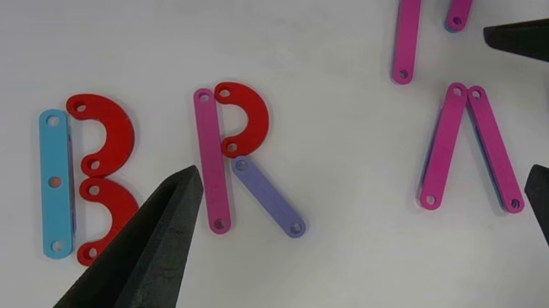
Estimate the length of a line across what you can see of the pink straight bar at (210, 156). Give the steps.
Physical size ~ 13.1 cm
Endpoints: (202, 88), (220, 234)
Size in pixels = sqrt((220 - 202)**2 + (234 - 88)**2) = 147 px
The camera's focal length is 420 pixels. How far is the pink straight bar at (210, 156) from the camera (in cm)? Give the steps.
Distance = focal length * physical size / size in pixels = 420 * 13.1 / 147 = 37.4 cm
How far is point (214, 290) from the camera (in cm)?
34.5
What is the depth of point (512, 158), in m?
0.419
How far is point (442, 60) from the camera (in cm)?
42.7
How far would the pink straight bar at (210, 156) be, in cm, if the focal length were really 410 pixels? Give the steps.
Distance = focal length * physical size / size in pixels = 410 * 13.1 / 147 = 36.5 cm
